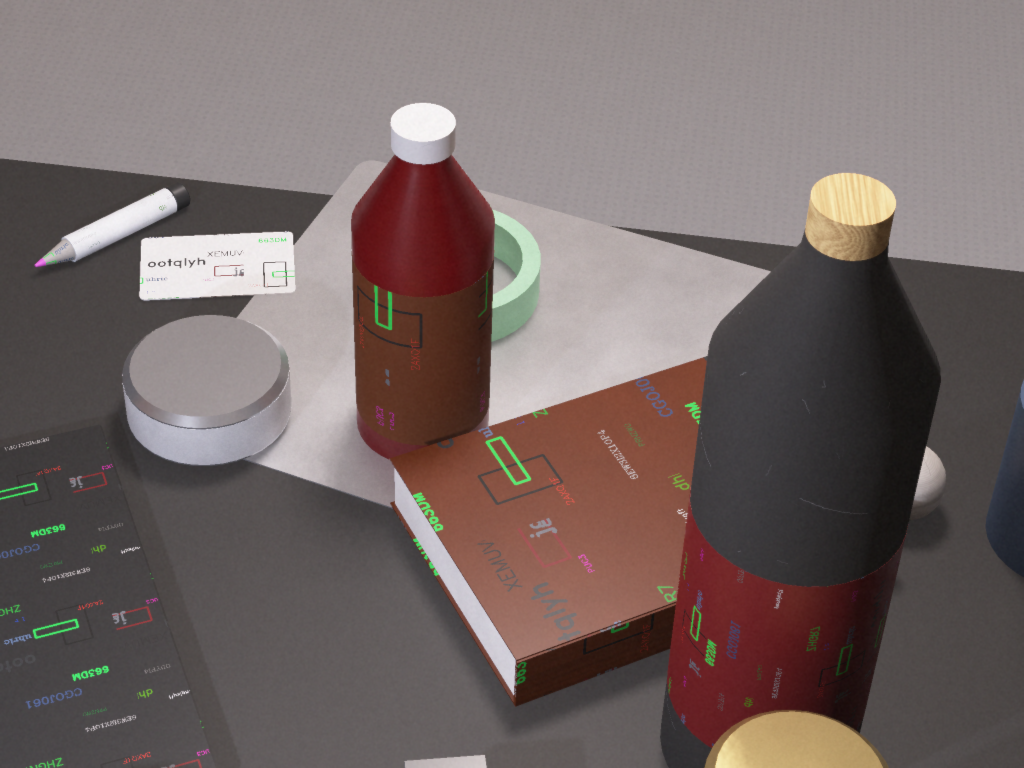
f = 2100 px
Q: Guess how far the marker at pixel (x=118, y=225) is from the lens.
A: around 118.9cm
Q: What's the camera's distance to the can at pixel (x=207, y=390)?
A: around 105.8cm
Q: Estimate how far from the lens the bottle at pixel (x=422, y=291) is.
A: around 99.2cm
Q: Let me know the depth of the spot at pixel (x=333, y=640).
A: around 98.7cm
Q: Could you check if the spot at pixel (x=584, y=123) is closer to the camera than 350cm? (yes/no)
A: yes
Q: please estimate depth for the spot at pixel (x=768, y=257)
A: around 120.5cm
